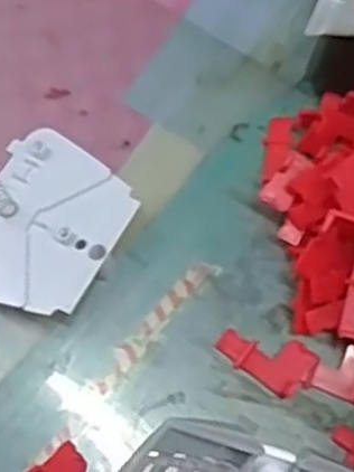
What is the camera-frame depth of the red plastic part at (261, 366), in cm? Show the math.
Edge pixels: (226, 329), (309, 385)
True size across the line of sight: about 4.2 cm
Size in the image = sqrt((309 - 226)^2 + (385 - 329)^2) = 100 px
Focal length: about 820 px
Distance from the camera = focal length * true size / size in the image = 820 * 4.2 / 100 = 34.4 cm
